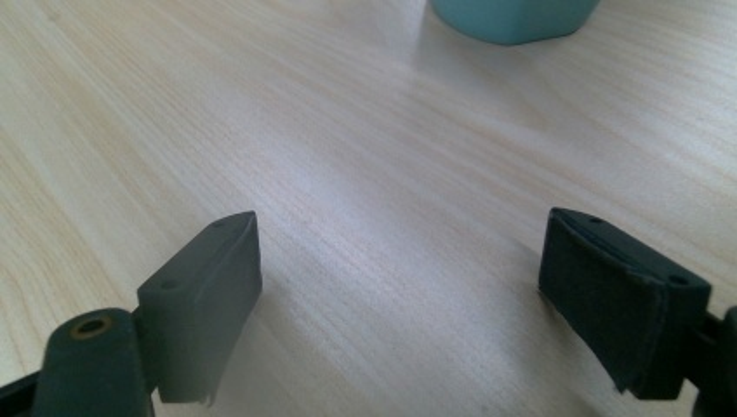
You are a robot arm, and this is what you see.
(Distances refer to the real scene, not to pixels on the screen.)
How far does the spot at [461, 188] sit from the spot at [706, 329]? Approximately 6.9 cm.
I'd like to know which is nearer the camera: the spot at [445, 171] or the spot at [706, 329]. The spot at [706, 329].
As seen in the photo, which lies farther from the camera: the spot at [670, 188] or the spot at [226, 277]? The spot at [670, 188].
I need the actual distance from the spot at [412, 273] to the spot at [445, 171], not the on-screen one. Approximately 3.7 cm.
